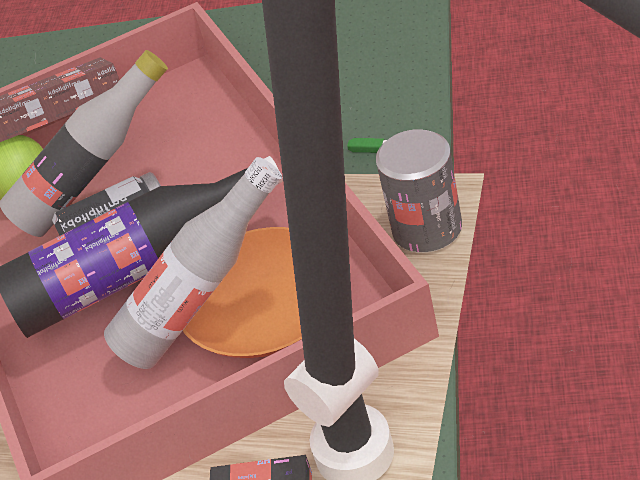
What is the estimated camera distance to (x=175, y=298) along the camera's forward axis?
1.113 meters

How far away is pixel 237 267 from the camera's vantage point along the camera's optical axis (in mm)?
1246

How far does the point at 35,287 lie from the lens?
116.2 cm

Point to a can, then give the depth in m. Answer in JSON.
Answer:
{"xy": [419, 190], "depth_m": 1.167}

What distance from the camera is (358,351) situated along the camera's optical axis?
98.1 cm

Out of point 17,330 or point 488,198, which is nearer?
point 17,330

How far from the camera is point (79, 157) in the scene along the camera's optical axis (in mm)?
1259

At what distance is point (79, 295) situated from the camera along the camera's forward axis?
1177mm

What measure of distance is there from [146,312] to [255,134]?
14.47 inches

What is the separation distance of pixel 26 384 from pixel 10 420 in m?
0.129

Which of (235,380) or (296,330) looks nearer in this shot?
(235,380)

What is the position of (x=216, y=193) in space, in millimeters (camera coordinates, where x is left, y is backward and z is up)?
(105, -1214, 47)

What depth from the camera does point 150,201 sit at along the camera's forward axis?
1194mm

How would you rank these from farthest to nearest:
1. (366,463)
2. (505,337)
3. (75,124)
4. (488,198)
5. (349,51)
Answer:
(488,198) → (505,337) → (349,51) → (75,124) → (366,463)

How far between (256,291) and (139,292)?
14.7 centimetres

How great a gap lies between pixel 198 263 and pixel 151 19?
0.655 m

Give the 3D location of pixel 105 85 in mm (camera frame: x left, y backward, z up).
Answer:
(248, -1384, 178)

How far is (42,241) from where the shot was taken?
1363 millimetres
